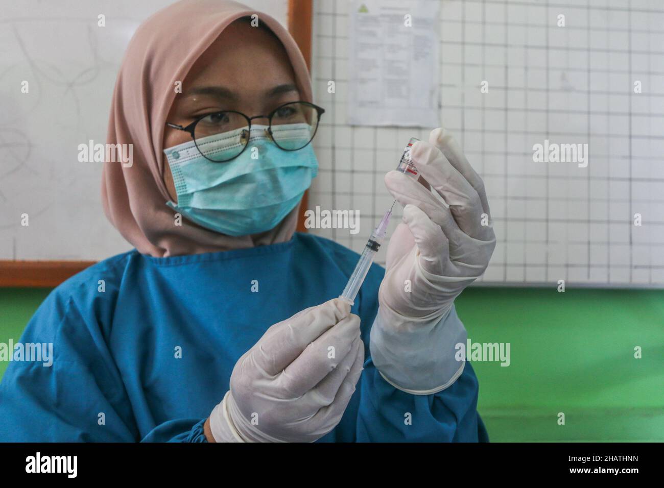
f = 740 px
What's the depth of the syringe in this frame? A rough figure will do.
~58 centimetres

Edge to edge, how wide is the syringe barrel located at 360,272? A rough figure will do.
~1 centimetre

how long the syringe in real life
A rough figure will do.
~14 centimetres

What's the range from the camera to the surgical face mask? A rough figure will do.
~66 centimetres

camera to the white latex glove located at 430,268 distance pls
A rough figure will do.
~57 centimetres

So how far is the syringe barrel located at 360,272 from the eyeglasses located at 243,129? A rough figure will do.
~18 centimetres

